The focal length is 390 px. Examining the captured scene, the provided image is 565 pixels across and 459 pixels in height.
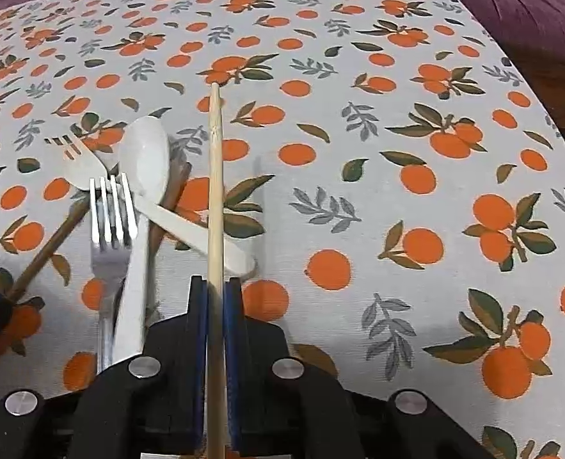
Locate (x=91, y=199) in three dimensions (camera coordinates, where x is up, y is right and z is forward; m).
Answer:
(0.016, -0.110, 0.208)

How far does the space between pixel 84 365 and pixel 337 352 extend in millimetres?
110

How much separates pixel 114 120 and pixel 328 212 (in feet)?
0.547

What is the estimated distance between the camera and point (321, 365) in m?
0.155

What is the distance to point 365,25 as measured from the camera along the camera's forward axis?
326mm

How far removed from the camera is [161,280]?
0.180 metres

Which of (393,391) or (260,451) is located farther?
(393,391)

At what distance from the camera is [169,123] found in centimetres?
24.7

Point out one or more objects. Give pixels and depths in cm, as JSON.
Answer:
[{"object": "pale chopstick", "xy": [214, 209], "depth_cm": 14.3}]

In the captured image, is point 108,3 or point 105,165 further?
point 108,3

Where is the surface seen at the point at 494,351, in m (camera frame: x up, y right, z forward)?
(-0.056, 0.097, 0.153)

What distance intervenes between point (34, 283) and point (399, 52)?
0.311 meters

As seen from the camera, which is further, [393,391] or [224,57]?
[224,57]

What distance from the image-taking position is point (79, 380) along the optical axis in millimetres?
148

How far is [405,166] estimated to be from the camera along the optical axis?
21.8 centimetres

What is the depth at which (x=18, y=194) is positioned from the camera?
0.215 meters

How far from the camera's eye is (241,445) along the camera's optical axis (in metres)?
0.071

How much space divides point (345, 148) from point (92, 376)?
0.181 meters
